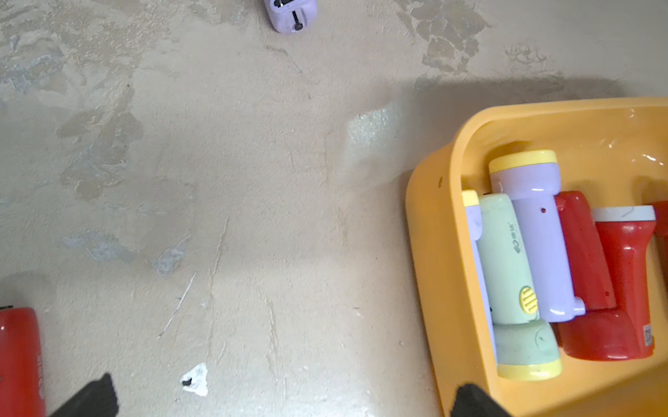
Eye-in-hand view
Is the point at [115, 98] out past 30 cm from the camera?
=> No
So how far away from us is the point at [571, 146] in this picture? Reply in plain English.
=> Judging by eye, the point at [571, 146] is 34.7 cm from the camera.
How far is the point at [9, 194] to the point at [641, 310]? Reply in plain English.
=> The actual distance between the point at [9, 194] and the point at [641, 310] is close to 44.5 cm.
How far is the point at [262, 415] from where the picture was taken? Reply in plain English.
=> Seen from the camera, the point at [262, 415] lies at a depth of 21.9 cm.
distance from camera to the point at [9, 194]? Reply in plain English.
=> The range from the camera to the point at [9, 194] is 18.0 cm.
